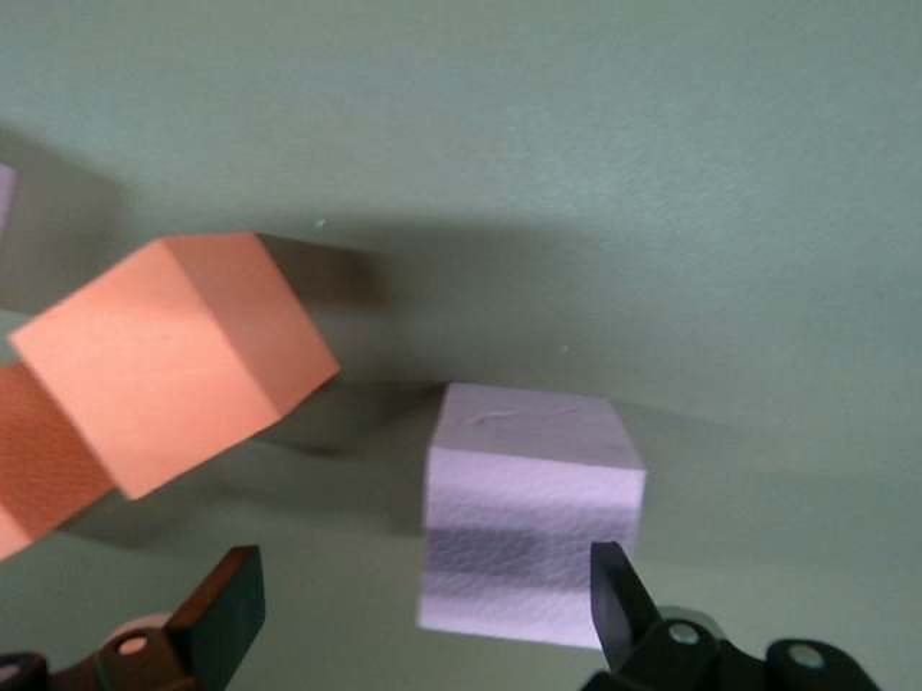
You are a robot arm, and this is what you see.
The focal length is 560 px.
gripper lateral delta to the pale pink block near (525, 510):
0.028m to the right
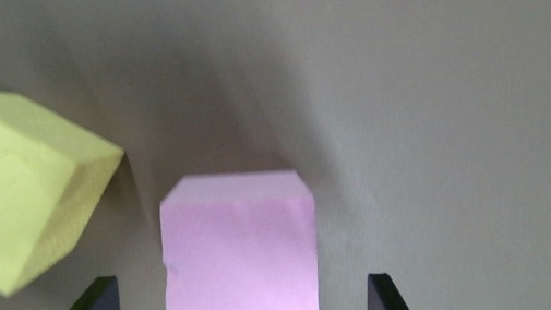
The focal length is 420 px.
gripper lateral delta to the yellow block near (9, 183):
0.091m to the left
